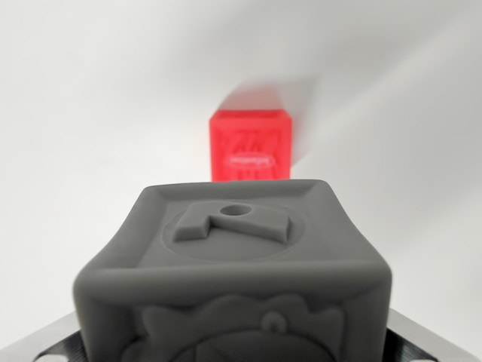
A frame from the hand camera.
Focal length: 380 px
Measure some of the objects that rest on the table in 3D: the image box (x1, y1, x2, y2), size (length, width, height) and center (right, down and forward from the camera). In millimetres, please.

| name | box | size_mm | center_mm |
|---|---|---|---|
| red toy block | [210, 109, 291, 181] | [52, 43, 54] | [7, -29, 276] |

